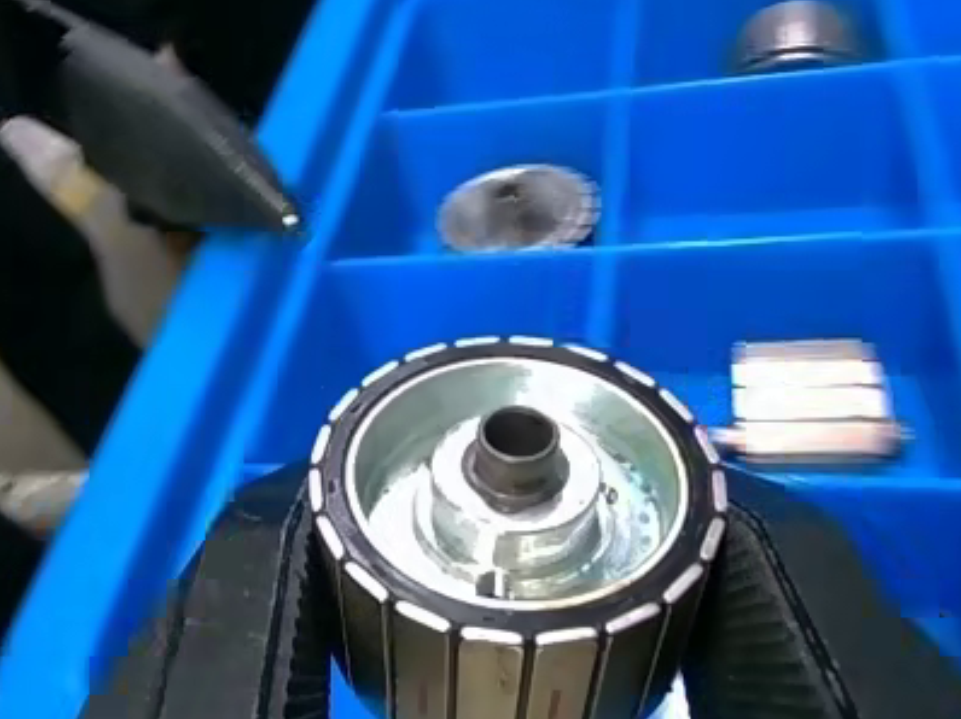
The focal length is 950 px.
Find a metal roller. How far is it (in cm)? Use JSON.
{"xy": [520, 500], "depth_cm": 8.0}
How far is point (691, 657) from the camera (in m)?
0.087
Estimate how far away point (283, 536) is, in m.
0.080
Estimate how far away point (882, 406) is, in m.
0.146
